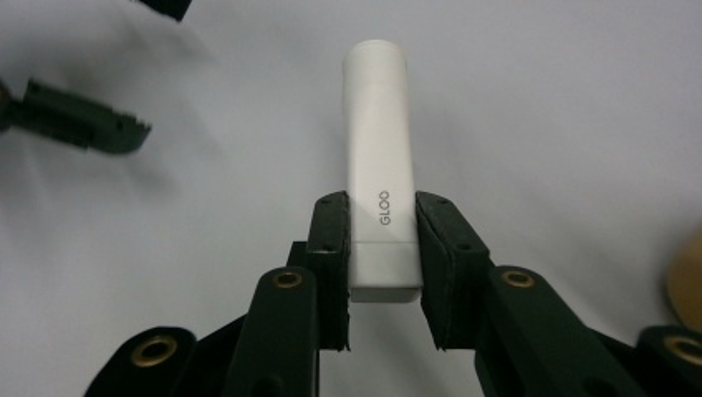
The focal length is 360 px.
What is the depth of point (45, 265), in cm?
15.4
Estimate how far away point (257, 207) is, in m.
0.16
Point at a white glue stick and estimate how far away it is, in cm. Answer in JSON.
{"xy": [383, 265], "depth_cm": 8.7}
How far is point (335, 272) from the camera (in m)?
0.07
